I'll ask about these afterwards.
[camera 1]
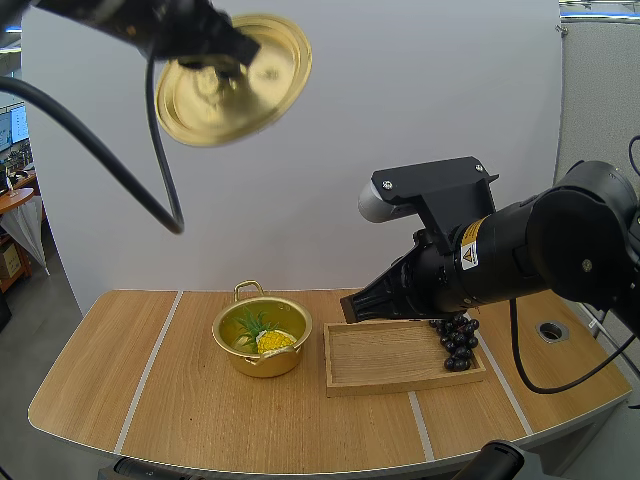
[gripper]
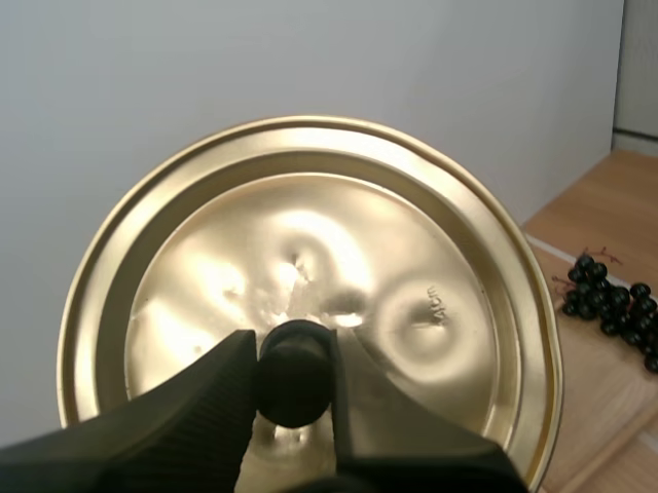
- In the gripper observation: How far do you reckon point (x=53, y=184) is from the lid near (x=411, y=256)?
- Around 11.8 inches, point to point.
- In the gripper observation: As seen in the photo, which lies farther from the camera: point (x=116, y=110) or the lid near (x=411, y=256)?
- Point (x=116, y=110) sits farther back.
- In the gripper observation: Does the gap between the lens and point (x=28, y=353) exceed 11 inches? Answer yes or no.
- Yes
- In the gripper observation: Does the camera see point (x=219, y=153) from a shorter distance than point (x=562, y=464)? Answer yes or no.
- Yes
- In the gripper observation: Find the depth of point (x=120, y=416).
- I'd estimate 2.8 inches.
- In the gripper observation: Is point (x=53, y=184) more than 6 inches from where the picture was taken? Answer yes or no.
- Yes
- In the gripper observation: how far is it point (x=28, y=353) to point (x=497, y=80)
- Around 23.3 inches, point to point.
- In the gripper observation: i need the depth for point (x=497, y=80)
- Around 19.9 inches.
